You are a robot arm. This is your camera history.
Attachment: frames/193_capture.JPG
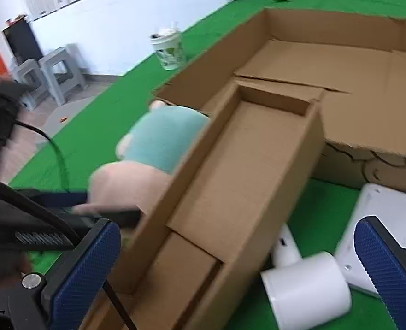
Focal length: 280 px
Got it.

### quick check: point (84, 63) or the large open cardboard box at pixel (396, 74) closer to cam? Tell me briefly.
The large open cardboard box at pixel (396, 74).

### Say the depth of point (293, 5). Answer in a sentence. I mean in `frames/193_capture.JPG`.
That's 0.76 metres.

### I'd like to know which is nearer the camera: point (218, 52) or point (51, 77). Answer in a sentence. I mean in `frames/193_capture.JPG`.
Point (218, 52) is in front.

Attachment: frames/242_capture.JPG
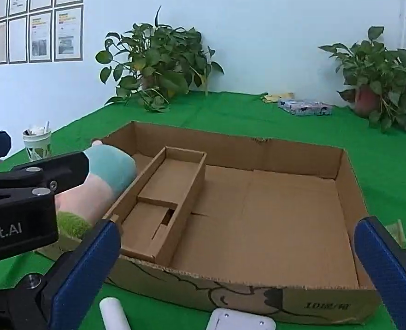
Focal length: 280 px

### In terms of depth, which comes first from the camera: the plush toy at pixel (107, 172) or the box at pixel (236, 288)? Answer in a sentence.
That would be the box.

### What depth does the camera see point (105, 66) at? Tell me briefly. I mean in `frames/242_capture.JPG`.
1.43 metres, roughly.

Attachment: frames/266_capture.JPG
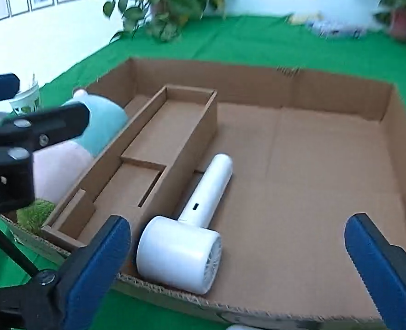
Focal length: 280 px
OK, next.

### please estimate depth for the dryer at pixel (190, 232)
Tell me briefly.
Depth: 0.22 metres.

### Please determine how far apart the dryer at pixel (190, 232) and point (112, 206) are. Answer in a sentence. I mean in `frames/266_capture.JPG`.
It's about 0.10 metres.

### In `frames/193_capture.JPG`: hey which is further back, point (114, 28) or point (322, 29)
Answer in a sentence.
That would be point (114, 28).

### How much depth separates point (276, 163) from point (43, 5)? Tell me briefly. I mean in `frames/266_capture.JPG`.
Around 0.98 metres, I think.

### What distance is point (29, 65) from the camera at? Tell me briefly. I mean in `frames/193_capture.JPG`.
Depth: 2.76 metres.

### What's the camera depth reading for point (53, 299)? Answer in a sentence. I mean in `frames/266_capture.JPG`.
Point (53, 299) sits about 0.07 metres away.

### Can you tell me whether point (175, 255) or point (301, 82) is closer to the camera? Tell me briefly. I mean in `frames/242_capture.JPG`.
Point (175, 255).

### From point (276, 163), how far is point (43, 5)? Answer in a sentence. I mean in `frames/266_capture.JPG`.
They're about 1.74 metres apart.

